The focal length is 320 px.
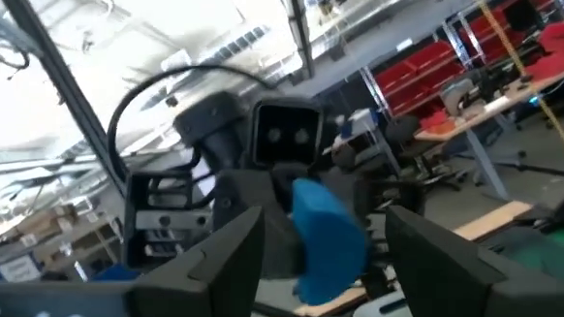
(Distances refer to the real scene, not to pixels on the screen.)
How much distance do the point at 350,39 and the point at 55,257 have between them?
13.879 feet

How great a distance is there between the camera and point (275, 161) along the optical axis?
22.0 cm

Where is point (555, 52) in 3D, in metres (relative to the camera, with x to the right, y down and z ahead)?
(1.860, -0.719, 2.045)

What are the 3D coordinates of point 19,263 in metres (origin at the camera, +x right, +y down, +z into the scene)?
(-2.097, 0.838, 2.543)

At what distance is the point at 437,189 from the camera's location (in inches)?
132.78

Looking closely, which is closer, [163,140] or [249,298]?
[249,298]

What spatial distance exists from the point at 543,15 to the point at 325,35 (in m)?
2.439

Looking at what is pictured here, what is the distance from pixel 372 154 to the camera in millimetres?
3687

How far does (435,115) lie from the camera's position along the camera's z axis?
2.557 metres

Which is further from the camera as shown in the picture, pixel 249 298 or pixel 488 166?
pixel 488 166

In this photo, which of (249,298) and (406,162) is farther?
(406,162)

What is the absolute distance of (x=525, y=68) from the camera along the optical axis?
2.112 m

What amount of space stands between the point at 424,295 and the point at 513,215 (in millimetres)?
738

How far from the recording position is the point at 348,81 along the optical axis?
4036mm

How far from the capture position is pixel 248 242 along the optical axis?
82 millimetres

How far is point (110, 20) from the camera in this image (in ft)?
9.376

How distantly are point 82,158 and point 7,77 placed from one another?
1.454m

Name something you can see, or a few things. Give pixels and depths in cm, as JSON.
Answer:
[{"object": "blue block", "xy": [324, 235], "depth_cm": 10.9}]
